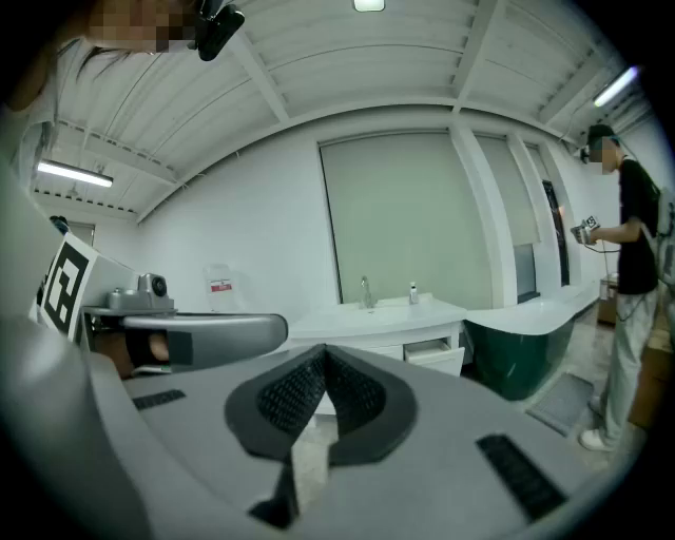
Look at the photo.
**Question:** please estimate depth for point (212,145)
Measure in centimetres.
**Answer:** 119.7

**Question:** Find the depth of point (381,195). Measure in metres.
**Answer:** 1.301

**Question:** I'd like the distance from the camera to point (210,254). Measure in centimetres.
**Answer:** 142.7

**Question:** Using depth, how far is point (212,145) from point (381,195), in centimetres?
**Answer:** 185.9

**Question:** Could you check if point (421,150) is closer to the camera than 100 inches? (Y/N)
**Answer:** Y

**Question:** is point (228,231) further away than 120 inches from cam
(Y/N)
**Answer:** N

